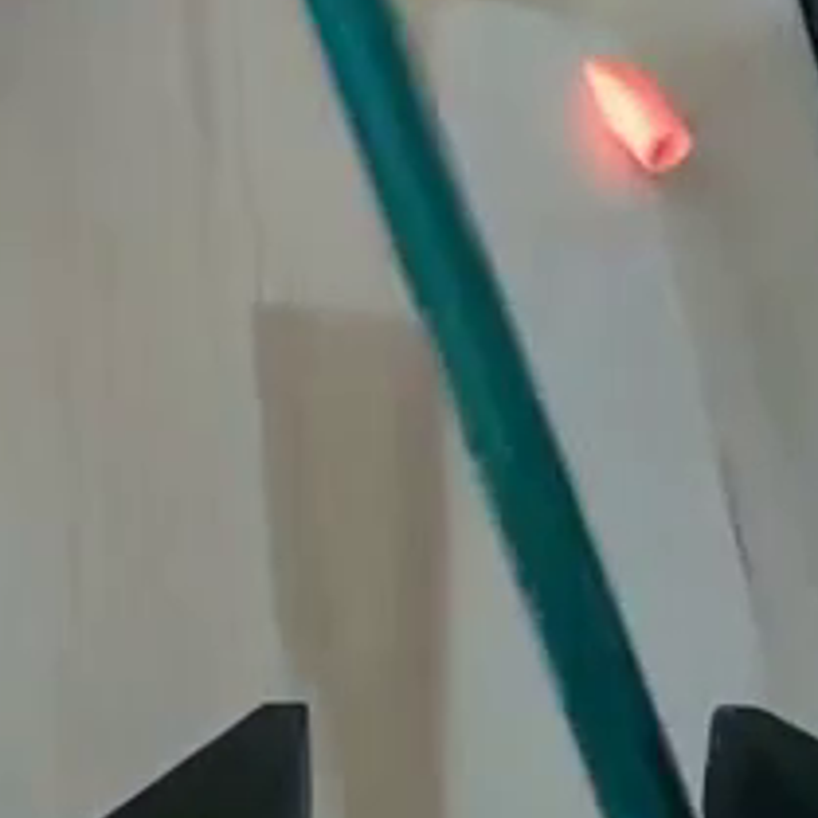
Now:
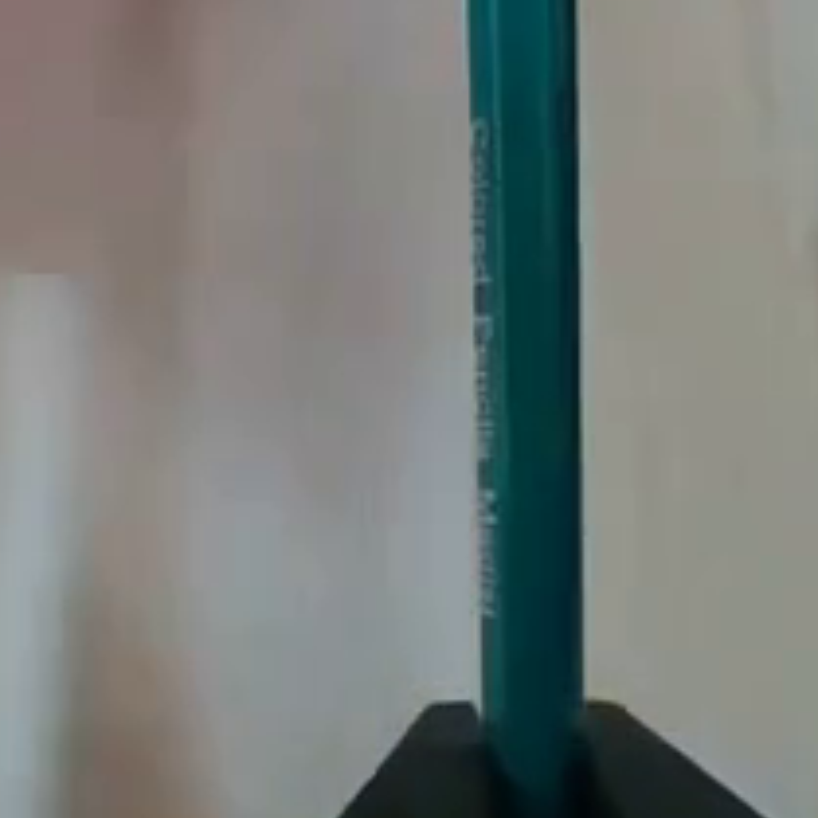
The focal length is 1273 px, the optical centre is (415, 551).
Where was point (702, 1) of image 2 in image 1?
[154, 88]
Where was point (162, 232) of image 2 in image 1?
out of view
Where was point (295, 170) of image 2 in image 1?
out of view
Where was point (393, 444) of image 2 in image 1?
out of view
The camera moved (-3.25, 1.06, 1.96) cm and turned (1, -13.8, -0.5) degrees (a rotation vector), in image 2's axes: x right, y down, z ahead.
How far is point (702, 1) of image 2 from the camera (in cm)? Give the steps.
Match in image 1: (154, 88)
Lens distortion: small
Corrected for the turn = (154, 88) rotated by (-1, 13.8, 0.5) degrees = (469, 121)
Shift in x = 469 - 702 = -233 px
Pixels from centre = 469 - 415 = 54 px
Depth = (focal length · move right - pixels from centre · move ahead) / shift = (1273 · (-3.25) - 54 · 1.96) / (-233) = (-4137.25 - 105.84) / (-233) = -4243.09 / (-233) = 18.2 cm
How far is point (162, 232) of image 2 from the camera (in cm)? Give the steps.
Match in image 1: out of view, so can't triangulate
Depth ≈ 14.8 cm
